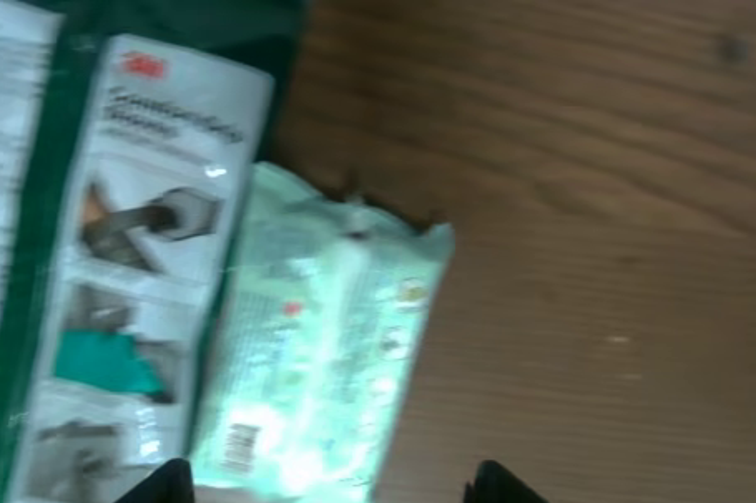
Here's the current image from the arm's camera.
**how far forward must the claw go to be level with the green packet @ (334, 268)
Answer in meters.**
Roughly 0.116 m.

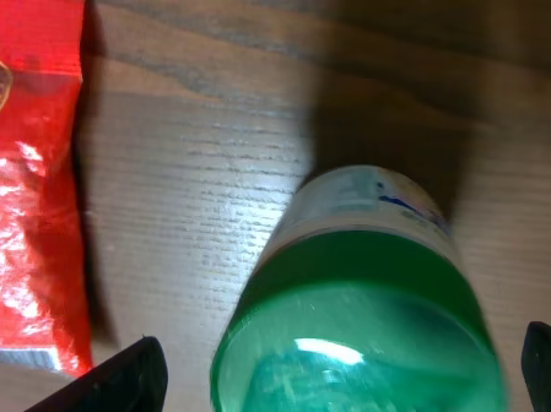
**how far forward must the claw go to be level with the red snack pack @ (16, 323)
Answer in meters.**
Roughly 0.055 m.

